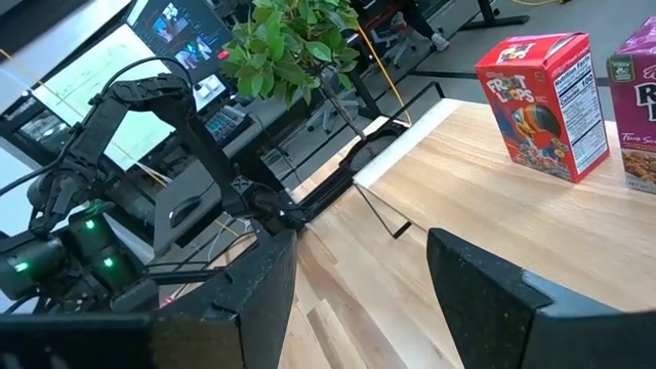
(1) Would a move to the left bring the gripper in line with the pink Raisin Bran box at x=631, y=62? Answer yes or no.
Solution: No.
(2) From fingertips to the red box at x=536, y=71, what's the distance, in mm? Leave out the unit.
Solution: 221
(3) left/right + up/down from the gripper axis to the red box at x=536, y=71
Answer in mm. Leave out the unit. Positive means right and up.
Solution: [139, 49]
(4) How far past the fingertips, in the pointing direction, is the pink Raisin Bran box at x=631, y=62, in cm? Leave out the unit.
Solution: 11.6
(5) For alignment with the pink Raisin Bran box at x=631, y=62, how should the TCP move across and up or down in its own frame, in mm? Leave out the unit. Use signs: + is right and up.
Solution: [168, 55]
